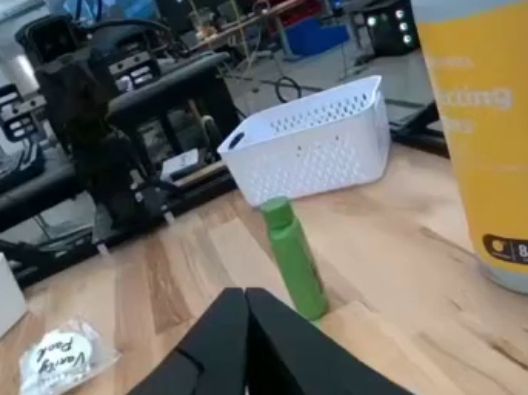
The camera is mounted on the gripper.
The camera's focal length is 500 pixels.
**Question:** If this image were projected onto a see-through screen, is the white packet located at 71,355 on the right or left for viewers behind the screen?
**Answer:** right

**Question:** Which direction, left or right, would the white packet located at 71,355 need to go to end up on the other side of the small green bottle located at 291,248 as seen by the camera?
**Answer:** right

